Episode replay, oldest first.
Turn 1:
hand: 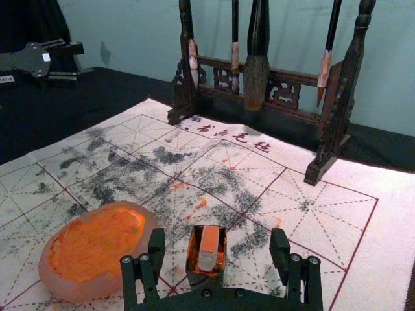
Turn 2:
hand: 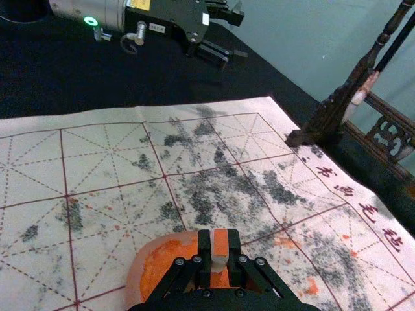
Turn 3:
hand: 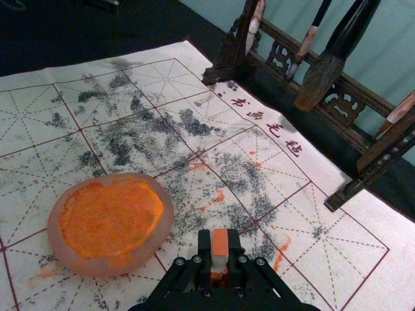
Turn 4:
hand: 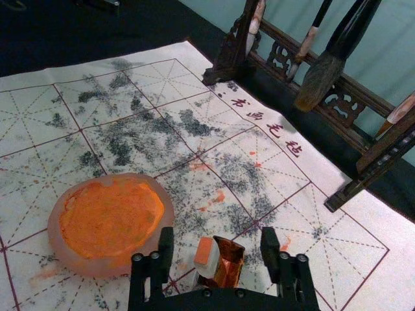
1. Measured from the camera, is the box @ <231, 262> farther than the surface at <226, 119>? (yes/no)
no
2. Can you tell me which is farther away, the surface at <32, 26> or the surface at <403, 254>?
The surface at <32, 26>, I'd say.
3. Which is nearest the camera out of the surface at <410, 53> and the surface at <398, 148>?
It looks like the surface at <398, 148> is nearer.
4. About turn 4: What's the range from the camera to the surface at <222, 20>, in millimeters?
Estimated at 534 mm.
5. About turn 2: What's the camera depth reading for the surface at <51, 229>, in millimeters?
219 mm.
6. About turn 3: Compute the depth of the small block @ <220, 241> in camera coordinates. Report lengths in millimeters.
144 mm, roughly.
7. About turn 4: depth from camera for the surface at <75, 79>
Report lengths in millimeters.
Somewhere near 357 mm.
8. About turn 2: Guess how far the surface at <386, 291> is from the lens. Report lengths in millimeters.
I'd estimate 237 mm.
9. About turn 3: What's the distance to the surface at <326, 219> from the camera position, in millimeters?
Close to 273 mm.
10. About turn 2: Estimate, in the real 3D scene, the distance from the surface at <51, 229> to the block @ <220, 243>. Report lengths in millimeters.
Around 162 mm.
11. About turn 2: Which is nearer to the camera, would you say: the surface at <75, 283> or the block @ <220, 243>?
That's the block @ <220, 243>.
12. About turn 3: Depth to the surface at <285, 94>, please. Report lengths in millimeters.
I'd say 416 mm.
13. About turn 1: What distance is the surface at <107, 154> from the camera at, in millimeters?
Around 382 mm.
